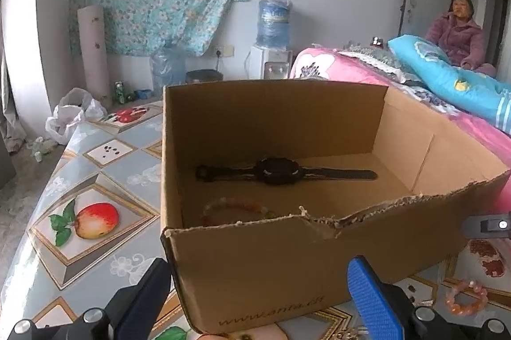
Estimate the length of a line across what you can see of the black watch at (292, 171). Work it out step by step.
True span ≈ 23.5 cm
Edge pixels: (195, 167), (377, 176)
Apparent span = √((377 - 195)² + (176 - 167)²) = 182 px
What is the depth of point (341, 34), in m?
2.03
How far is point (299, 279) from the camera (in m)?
0.14
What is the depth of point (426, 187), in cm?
29.7
